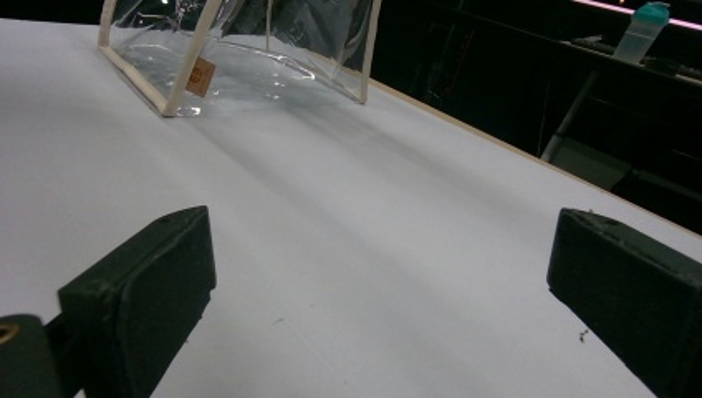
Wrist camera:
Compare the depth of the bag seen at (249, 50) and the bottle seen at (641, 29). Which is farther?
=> The bottle.
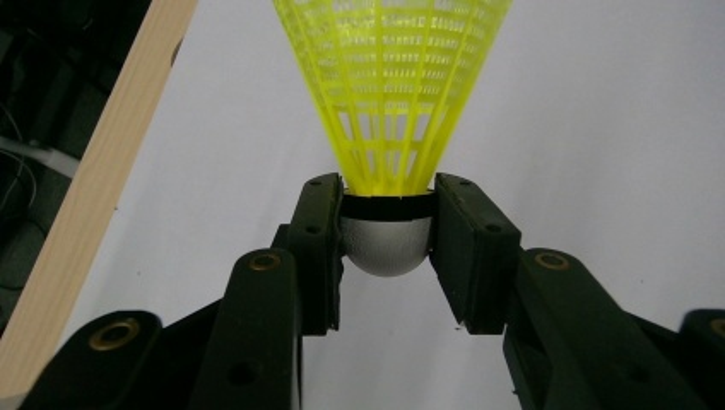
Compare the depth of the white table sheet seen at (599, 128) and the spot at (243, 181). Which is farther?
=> The spot at (243, 181).
